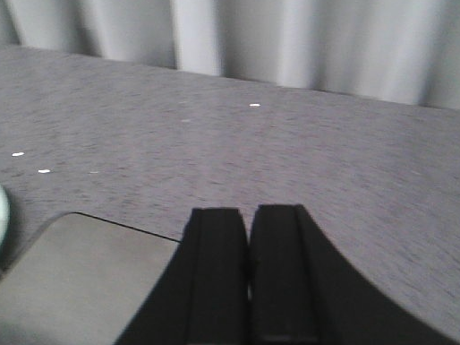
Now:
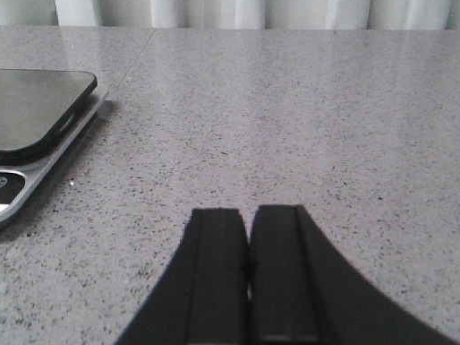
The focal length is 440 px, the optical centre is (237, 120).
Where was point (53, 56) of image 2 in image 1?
[163, 142]
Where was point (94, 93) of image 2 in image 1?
hidden
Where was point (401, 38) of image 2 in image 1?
out of view
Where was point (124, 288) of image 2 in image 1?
out of view
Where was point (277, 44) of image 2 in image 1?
[436, 150]
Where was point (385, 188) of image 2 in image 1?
out of view
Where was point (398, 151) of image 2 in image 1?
out of view
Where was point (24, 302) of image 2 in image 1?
out of view
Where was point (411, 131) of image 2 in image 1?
out of view
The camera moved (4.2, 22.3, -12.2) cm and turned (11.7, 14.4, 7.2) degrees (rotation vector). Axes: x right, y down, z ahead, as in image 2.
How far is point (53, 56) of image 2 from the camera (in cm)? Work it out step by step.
Same point in image 1: (163, 142)
Lens distortion: small
Corrected for the turn = (163, 142) rotated by (-11.7, -14.4, -7.2) degrees = (46, 258)
Parallax in y = 258 − 56 = 202 px
Pixels from centre = 258 − 120 = 138 px
Depth = (focal length × move down − pixels from centre × move ahead) ÷ parallax = (440 × 22.3 − 138 × (-12.2)) ÷ 202 = (9812 − (-1683.6)) ÷ 202 = 11495.6 ÷ 202 = 56.9 cm
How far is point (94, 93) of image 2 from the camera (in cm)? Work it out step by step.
Same point in image 1: hidden, so can't triangulate
Depth ≈ 41.9 cm
